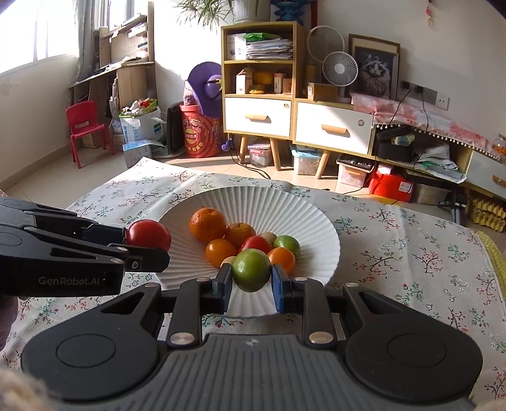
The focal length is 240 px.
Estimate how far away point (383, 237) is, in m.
0.292
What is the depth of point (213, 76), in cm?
112.1
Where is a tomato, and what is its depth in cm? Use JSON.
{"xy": [149, 234], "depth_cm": 16.4}
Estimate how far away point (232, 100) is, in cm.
108.3
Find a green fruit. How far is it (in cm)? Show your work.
Pixel: (250, 269)
Opposite edges: (251, 248), (251, 292)
Size in the image = 292 − 248 = 44 px
Actual size ≈ 2.6 cm
Depth = focal length × actual size ÷ size in the image = 240 × 2.6 ÷ 44 = 14.2 cm
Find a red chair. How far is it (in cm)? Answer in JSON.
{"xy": [84, 126], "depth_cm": 151.0}
